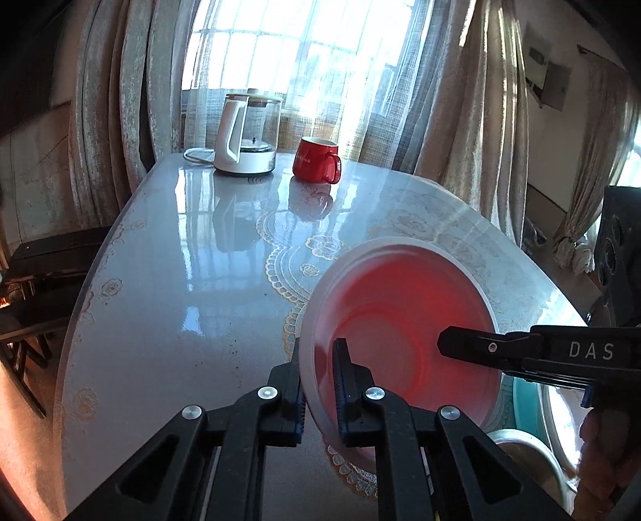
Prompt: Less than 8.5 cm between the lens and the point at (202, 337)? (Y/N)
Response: N

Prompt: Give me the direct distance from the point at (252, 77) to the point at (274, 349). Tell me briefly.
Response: About 125.3 cm, straight-line.

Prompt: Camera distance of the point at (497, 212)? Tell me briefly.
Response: About 111.2 cm from the camera.

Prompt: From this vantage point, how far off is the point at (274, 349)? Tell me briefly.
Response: Around 18.5 cm.

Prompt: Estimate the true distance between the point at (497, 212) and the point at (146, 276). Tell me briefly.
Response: Approximately 156.3 cm.

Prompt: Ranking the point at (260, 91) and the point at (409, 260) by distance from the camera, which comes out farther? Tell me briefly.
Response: I'd go with the point at (260, 91).

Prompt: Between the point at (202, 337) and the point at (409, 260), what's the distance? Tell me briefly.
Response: That's roughly 16.0 cm.

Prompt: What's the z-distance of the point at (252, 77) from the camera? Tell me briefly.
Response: Roughly 85.2 cm from the viewpoint.

